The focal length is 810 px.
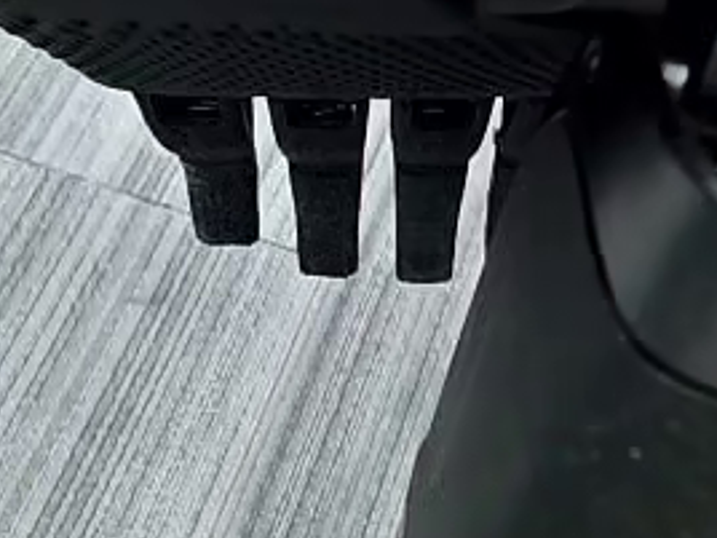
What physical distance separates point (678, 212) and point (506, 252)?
0.017 m

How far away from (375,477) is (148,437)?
151mm

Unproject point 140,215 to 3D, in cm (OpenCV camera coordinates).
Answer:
(-15.8, -4.0, 60.1)

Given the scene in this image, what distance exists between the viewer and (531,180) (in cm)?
6.6

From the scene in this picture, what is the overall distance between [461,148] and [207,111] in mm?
46

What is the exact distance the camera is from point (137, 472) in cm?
53.3

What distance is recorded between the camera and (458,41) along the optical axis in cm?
7.6

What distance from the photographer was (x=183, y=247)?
59.1 centimetres

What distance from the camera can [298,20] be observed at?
6.3 centimetres

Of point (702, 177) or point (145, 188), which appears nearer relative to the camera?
point (702, 177)

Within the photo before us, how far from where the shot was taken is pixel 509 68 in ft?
0.261

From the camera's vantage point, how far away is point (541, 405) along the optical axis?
0.063 metres

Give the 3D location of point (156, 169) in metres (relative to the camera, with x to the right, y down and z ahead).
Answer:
(-0.150, -0.075, 0.615)

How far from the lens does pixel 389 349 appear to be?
55.8 centimetres

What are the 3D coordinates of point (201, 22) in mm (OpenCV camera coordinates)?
(-12, -19, 64)

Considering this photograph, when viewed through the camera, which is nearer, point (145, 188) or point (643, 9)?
point (643, 9)

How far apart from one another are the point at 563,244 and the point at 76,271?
56.8cm

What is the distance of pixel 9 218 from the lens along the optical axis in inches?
23.73

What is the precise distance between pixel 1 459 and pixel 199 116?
1.568 feet

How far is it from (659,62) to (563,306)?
0.062 ft
